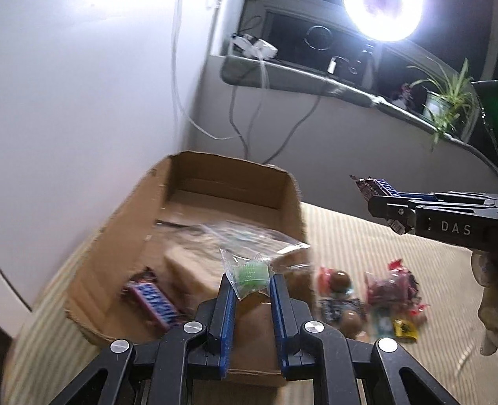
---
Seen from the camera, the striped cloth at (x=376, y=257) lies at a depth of thirty-one centimetres.
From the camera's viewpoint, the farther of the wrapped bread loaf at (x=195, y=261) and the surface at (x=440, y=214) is the wrapped bread loaf at (x=195, y=261).
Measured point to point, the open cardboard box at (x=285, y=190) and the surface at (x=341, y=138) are forty-one centimetres apart.
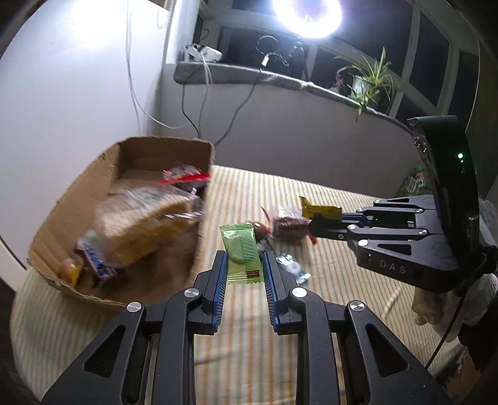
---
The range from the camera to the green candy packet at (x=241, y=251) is thirteen centimetres.
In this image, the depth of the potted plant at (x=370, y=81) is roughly fifty centimetres.
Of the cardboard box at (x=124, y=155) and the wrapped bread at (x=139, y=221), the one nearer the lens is the wrapped bread.
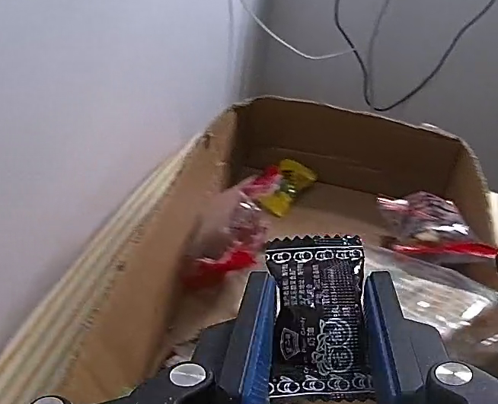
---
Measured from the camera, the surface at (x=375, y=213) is thirty-three centimetres away.
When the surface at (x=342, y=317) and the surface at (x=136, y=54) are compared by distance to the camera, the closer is the surface at (x=342, y=317).
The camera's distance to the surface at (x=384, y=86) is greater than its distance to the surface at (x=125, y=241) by thirty-five centimetres.
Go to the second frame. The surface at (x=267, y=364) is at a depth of thirteen centimetres.
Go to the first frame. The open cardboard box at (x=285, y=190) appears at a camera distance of thirty-three centimetres.
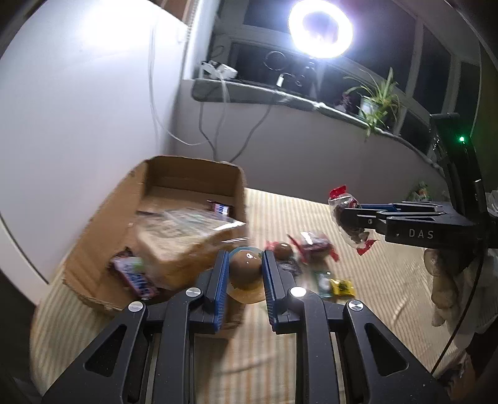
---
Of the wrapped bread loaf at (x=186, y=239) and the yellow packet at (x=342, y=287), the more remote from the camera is the yellow packet.
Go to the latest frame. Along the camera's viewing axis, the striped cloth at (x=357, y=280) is twenty-five centimetres out.
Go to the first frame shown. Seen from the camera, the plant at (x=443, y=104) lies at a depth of fifty-three centimetres.
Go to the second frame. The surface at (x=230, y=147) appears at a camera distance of sixty-seven centimetres.
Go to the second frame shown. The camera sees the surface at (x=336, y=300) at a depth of nineteen centimetres.
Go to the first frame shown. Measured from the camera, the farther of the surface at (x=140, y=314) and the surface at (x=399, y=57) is the surface at (x=399, y=57).
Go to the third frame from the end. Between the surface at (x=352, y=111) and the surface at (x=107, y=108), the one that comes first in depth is the surface at (x=107, y=108).
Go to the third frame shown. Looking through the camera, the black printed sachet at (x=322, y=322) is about eleven centimetres away.
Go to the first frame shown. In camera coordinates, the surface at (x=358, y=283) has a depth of twenty-seven centimetres.
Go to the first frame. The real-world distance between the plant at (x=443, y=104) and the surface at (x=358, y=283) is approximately sixty-nine centimetres.
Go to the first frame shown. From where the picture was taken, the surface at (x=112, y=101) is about twenty-six centimetres away.
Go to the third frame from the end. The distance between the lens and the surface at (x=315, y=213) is eighteen centimetres.
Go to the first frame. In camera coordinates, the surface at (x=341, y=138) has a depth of sixty-four centimetres.
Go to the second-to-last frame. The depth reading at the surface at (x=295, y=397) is eleven centimetres.
